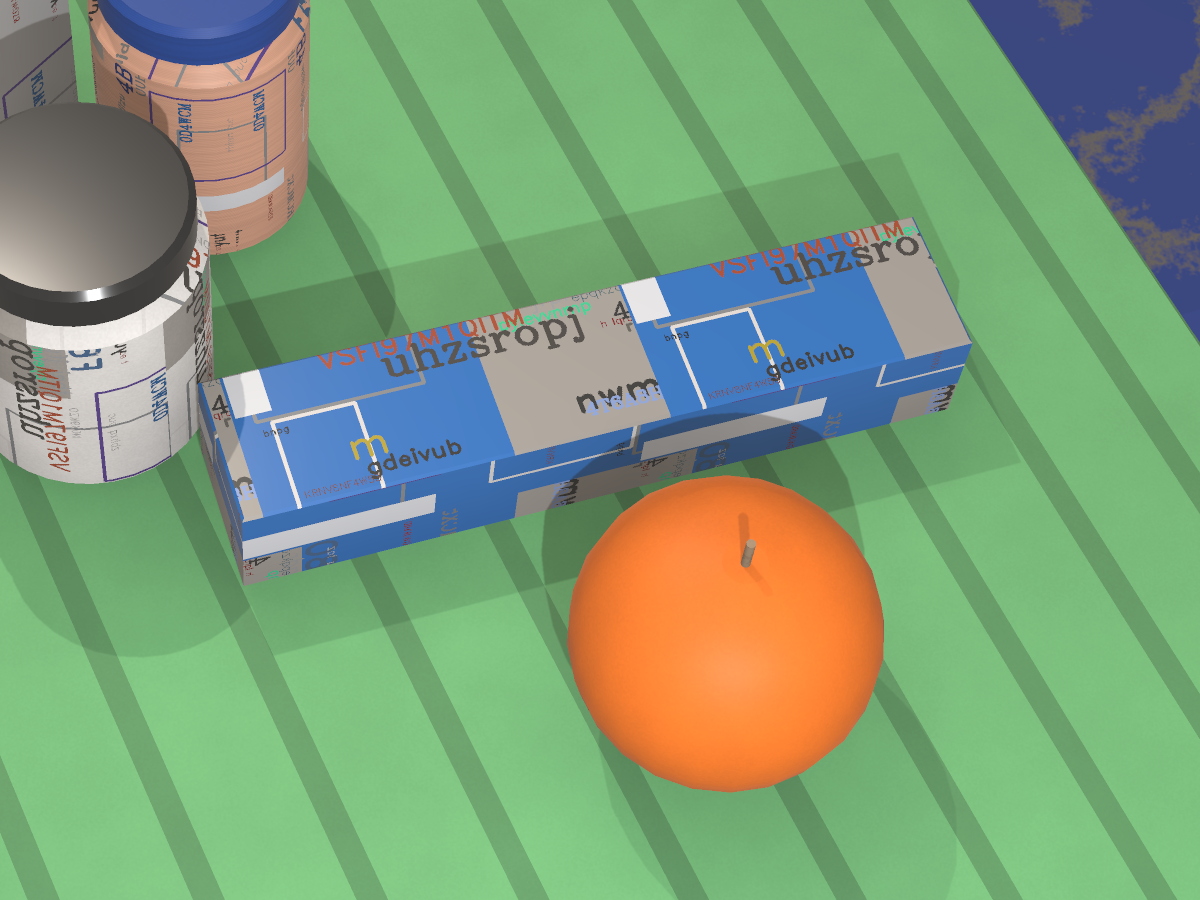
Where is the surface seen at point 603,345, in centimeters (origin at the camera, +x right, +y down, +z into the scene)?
(0.1, -2.9, 79.6)

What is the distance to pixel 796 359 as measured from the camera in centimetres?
80.0

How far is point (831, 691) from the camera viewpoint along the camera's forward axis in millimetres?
723

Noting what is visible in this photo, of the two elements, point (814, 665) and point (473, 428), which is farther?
point (473, 428)

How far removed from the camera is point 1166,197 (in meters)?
1.838

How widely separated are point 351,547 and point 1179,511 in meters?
0.239

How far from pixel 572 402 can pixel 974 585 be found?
0.127 meters

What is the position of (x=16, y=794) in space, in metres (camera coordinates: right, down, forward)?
(-0.153, 0.090, 0.752)

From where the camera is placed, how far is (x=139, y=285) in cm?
72.7

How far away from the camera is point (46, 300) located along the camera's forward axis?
722mm

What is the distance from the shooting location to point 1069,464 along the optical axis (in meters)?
0.835

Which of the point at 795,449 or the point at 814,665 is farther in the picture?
the point at 795,449

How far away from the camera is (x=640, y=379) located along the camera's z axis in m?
0.792

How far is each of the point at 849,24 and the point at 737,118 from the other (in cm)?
5.4

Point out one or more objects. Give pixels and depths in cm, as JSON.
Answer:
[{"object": "box", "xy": [577, 398], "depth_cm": 78.7}]

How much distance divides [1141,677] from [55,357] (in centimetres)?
31.0

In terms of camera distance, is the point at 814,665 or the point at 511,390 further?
the point at 511,390

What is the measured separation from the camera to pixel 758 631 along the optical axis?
0.714m
